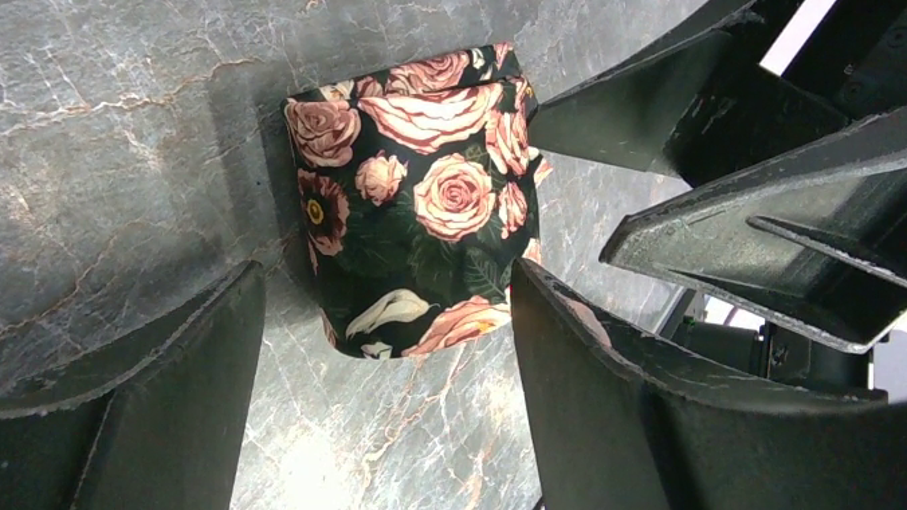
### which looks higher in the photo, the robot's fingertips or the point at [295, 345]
In the photo, the robot's fingertips appear higher than the point at [295, 345].

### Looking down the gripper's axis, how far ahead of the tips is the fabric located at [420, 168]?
Close to 1.5 cm.

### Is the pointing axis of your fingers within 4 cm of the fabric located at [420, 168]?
yes

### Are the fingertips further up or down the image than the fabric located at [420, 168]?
The fingertips are further down in the image.

